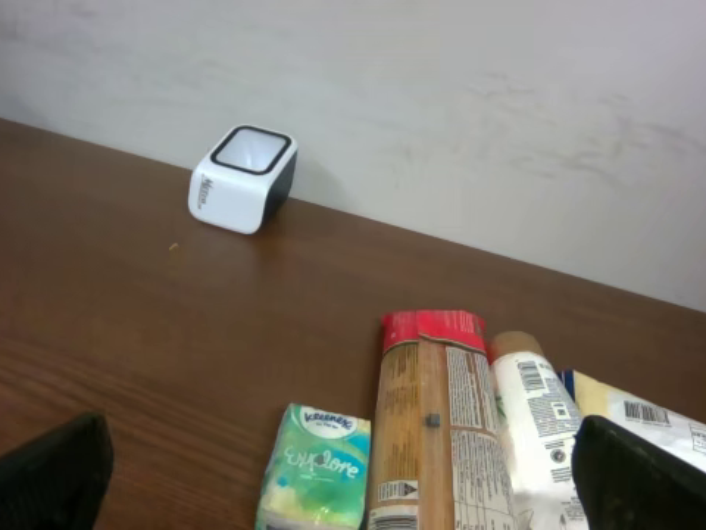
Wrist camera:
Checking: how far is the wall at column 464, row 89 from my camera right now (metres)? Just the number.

0.552

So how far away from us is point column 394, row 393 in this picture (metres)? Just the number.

0.319

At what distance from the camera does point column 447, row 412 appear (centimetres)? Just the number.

29.8

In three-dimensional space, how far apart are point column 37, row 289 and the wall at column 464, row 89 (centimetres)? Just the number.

47.8

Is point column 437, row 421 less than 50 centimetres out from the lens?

yes

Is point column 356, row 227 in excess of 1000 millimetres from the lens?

no

